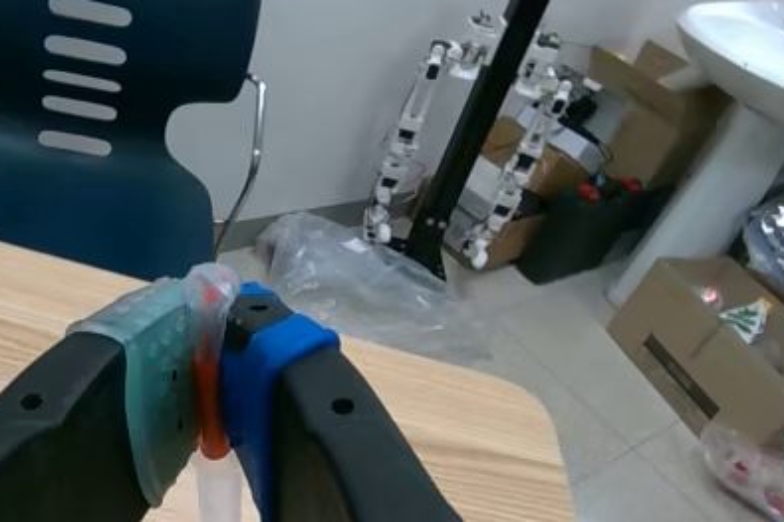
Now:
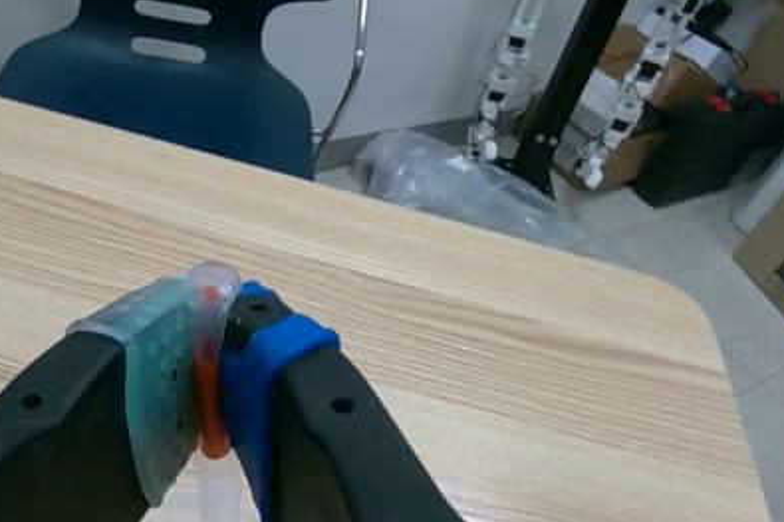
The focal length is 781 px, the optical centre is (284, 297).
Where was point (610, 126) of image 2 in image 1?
[493, 210]
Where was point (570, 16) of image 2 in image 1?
[453, 113]
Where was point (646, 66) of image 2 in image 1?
[522, 158]
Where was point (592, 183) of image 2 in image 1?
[478, 263]
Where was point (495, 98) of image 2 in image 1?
[388, 184]
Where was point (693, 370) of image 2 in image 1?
[535, 464]
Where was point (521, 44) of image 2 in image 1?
[410, 136]
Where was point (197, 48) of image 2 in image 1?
[103, 142]
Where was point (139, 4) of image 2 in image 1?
[47, 100]
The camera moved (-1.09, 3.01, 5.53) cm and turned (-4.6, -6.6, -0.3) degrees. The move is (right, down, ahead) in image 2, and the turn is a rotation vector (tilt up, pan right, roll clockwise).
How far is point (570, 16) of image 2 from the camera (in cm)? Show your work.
Same point in image 1: (453, 113)
Lens distortion: small
With the camera's turn undone = (453, 113) rotated by (4.6, 6.6, 0.3) degrees = (556, 39)
Parallax in y = 39 - 16 = 23 px
Pixels from centre = 39 - 297 = -258 px
Depth = (focal length × move down - pixels from centre × move ahead) / parallax = (781 × 3.01 - (-258) × 5.53) / 23 = (2350.81 - (-1426.74)) / 23 = 3777.55 / 23 = 164.2 cm
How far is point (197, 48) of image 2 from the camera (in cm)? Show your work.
Same point in image 1: (103, 142)
Lens distortion: small
With the camera's turn undone = (103, 142) rotated by (4.6, 6.6, 0.3) degrees = (194, 79)
Parallax in y = 79 - 48 = 31 px
Pixels from centre = 79 - 297 = -218 px
Depth = (focal length × move down - pixels from centre × move ahead) / parallax = (781 × 3.01 - (-218) × 5.53) / 31 = (2350.81 - (-1205.54)) / 31 = 3556.35 / 31 = 114.7 cm
